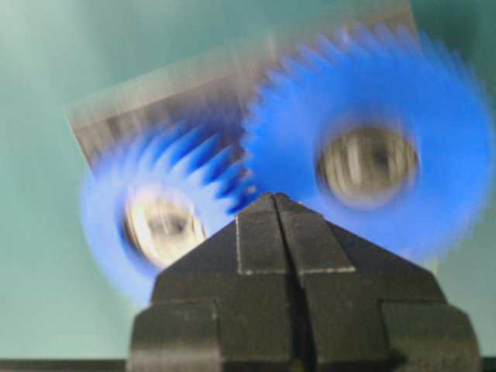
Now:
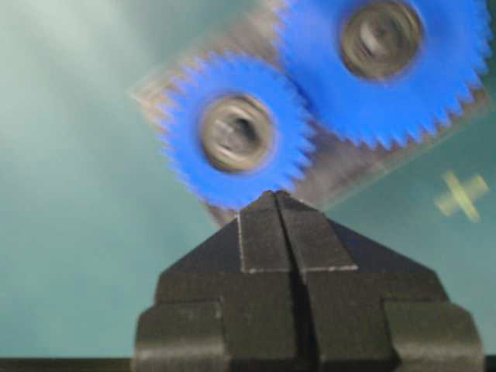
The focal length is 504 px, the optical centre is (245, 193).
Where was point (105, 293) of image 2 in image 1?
[14, 284]
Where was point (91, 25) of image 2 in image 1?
out of view
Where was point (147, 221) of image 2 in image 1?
[69, 222]
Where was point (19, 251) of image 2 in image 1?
out of view
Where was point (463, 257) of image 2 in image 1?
hidden
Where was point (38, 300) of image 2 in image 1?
out of view
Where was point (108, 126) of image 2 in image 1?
[30, 108]
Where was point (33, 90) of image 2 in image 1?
out of view
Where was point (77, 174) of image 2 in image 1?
out of view
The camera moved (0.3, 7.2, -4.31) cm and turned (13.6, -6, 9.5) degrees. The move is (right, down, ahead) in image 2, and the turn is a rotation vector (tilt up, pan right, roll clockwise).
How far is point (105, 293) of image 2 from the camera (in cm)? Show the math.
Same point in image 1: (14, 284)
Lens distortion: small
Without the rotation = (14, 284) rotated by (-13.6, 6, -9.5) degrees = (88, 444)
Parallax in y = 444 - 293 = 151 px
Pixels from centre = 444 - 193 = 251 px
Depth = (focal length × move down - pixels from centre × move ahead) / parallax = (504 × 7.2 - 251 × (-4.31)) / 151 = (3628.8 - (-1081.81)) / 151 = 4710.61 / 151 = 31.2 cm
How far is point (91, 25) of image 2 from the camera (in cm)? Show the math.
Same point in image 1: out of view, so can't triangulate
Depth by eye ≈ 28.4 cm
